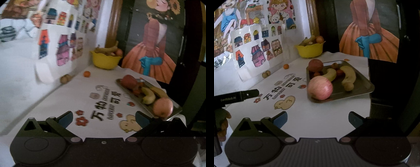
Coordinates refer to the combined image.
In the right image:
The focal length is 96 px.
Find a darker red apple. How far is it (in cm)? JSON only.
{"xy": [315, 65], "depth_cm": 40.0}
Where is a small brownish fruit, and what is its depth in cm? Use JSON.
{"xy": [349, 87], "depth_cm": 27.4}
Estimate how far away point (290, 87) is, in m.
0.35
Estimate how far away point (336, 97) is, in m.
0.26
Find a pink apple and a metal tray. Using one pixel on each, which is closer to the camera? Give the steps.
Pink apple: at (320, 88), depth ≈ 22.7 cm
Metal tray: at (367, 88), depth ≈ 27.4 cm
Compare the depths: 22.7 < 27.4
Closer to the camera: pink apple
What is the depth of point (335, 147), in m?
0.05
